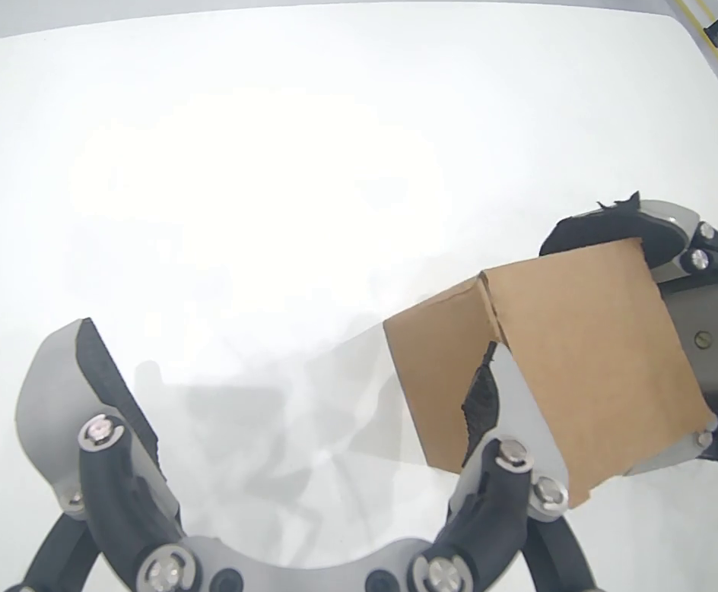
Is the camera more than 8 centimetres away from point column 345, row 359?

Yes

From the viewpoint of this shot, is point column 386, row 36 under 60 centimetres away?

Yes

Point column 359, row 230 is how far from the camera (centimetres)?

Approximately 21.1 centimetres

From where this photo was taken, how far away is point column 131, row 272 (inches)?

Approximately 6.2 inches

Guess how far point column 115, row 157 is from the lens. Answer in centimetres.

Approximately 16.9 centimetres

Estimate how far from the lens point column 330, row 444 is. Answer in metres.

Approximately 0.171 metres

